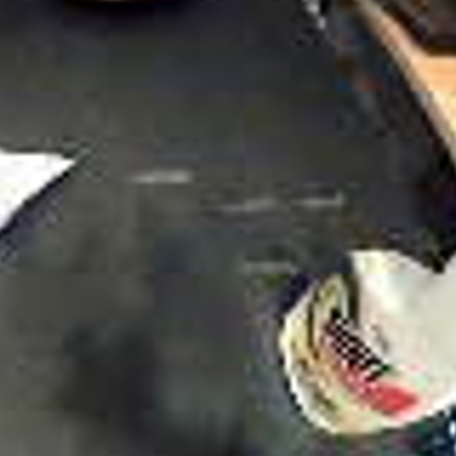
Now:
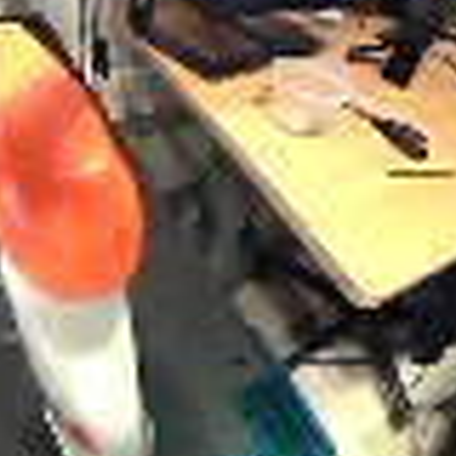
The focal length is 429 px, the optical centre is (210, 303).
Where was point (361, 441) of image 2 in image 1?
hidden
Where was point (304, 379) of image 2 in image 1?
hidden
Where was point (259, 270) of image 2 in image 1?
hidden
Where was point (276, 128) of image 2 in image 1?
out of view
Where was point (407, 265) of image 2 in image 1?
out of view
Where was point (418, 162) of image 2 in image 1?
out of view
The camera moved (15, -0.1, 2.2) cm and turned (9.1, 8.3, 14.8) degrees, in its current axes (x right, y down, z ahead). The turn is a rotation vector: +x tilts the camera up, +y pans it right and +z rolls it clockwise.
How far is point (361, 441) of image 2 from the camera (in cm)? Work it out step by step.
Match in image 1: hidden, so can't triangulate
Estimated depth ≈ 118.0 cm
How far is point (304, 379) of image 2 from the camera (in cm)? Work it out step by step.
Match in image 1: hidden, so can't triangulate
Estimated depth ≈ 126.2 cm
